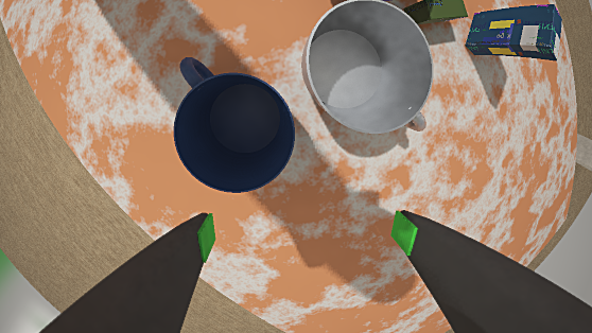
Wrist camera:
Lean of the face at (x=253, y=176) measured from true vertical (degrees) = 4
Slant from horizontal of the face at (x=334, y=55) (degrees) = 0
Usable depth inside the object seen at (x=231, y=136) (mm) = 67
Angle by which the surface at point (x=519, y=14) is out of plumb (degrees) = 0
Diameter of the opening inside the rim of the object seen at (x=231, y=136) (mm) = 80
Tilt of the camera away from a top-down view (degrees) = 22
